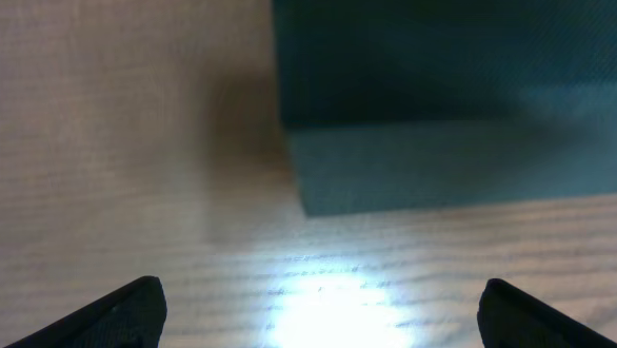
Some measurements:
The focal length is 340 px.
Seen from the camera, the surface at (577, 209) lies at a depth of 0.154 m.
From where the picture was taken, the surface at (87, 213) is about 0.158 m away.
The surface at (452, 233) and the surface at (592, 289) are 0.074 m apart.
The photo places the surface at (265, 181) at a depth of 0.156 m.
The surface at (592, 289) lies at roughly 0.156 m from the camera.
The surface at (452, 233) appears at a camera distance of 0.156 m.
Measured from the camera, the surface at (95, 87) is 0.154 m away.
